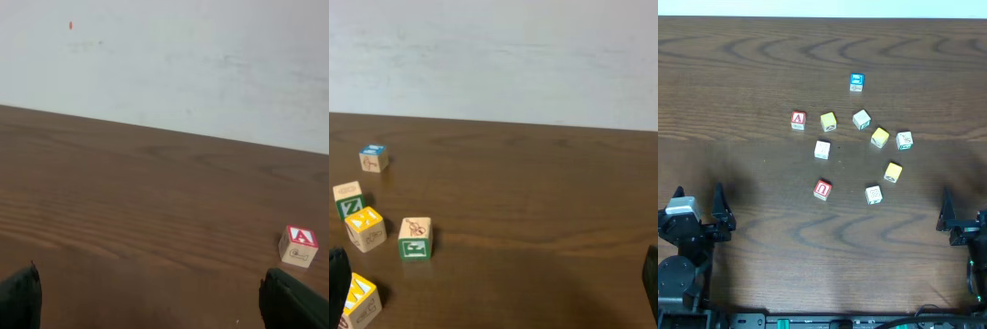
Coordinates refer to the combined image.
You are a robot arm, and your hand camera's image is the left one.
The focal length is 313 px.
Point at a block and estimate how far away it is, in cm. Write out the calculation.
Location: (300, 246)
Opposite edges: (293, 265), (303, 229)
Span in the image = √((303 - 293)² + (265 - 229)²) = 37 px
Actual span ≈ 4.1 cm
Depth = focal length · actual span / span in the image = 313 · 4.1 / 37 = 34.7 cm
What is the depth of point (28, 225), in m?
0.342
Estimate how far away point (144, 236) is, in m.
0.350
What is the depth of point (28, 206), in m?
0.370
